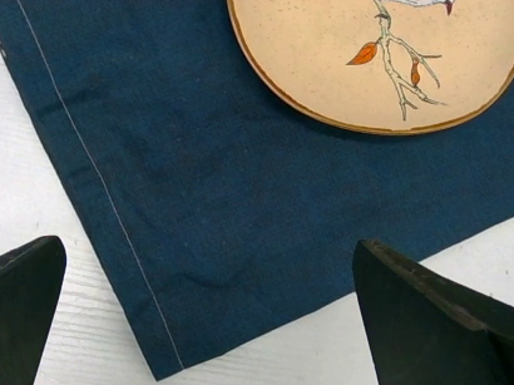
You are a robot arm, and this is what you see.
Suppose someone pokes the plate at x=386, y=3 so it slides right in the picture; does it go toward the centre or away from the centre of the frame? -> away from the centre
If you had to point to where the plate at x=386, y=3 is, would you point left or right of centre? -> right
